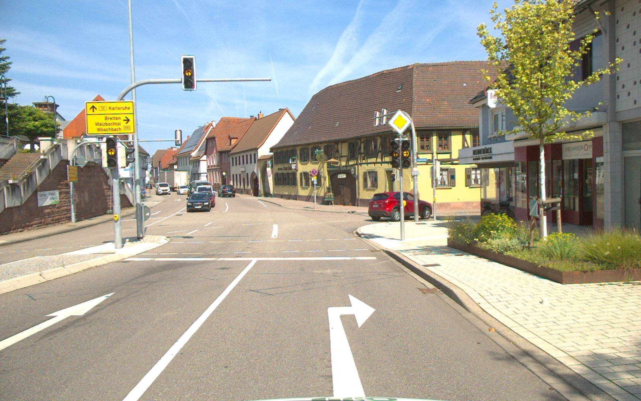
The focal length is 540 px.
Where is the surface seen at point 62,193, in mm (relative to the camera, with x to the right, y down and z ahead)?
(-16931, -236, 34685)

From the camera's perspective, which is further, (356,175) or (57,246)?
(356,175)

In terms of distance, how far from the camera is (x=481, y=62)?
11.3 m

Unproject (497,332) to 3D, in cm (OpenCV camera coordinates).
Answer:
(199, 149, 624)

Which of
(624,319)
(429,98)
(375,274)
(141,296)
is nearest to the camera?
(624,319)

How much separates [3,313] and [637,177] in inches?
539

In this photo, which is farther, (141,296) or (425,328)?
(141,296)

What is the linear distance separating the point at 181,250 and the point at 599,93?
12.7 m

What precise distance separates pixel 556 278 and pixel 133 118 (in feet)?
45.3

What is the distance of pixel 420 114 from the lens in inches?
1758

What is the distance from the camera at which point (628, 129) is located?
538 inches

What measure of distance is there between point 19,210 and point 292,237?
1628 cm

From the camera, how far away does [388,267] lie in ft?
39.7

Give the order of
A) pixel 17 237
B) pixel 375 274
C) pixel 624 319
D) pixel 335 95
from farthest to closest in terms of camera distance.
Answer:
pixel 335 95
pixel 17 237
pixel 375 274
pixel 624 319

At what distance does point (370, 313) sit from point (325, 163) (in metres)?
48.1

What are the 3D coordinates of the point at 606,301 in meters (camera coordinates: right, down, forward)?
(3.70, 1.32, 7.11)

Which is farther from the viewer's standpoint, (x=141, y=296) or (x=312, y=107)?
(x=312, y=107)

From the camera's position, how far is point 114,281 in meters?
10.3

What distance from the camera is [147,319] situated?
6989 millimetres

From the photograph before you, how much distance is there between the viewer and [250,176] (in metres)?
77.2

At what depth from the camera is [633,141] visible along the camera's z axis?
13405mm

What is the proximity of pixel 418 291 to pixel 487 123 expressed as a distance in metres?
22.5

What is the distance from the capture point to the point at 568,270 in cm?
880
